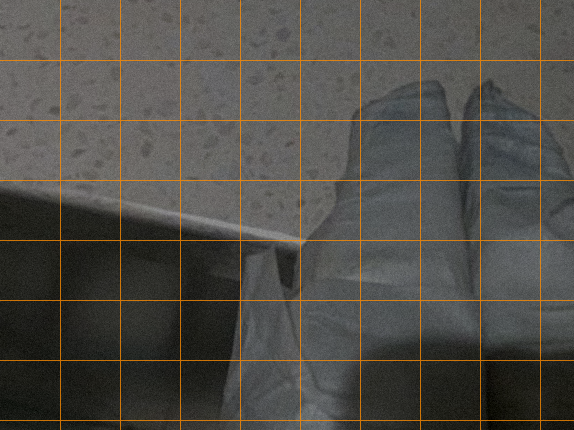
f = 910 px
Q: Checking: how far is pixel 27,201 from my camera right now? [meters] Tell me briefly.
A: 0.256 m from the camera.
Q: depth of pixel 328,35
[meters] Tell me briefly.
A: Roughly 0.264 m from the viewpoint.
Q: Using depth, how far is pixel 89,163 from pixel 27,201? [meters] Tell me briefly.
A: About 0.020 m apart.
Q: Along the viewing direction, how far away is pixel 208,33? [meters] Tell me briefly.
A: It's roughly 0.266 m from the lens.
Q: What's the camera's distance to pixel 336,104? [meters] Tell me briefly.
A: Around 0.256 m.
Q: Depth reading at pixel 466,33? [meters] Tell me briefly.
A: Roughly 0.262 m.
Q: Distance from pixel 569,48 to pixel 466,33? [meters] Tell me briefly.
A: Close to 0.030 m.
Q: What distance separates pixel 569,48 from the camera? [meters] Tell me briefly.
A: The camera is 0.258 m from pixel 569,48.
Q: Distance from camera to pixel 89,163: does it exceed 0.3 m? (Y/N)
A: N
